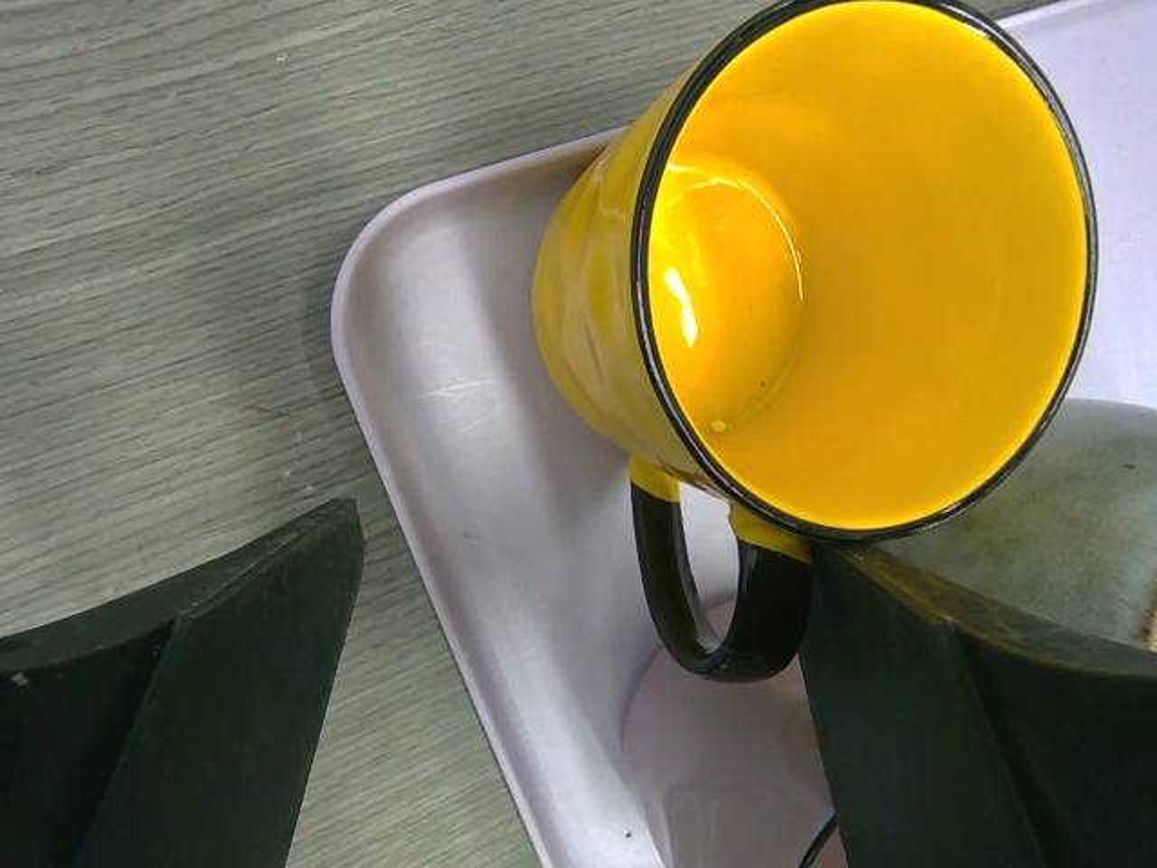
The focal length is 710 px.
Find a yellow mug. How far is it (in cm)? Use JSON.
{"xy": [814, 284], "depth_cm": 18.3}
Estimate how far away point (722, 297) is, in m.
0.187
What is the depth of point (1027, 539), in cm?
16.1
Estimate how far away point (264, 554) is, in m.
0.109
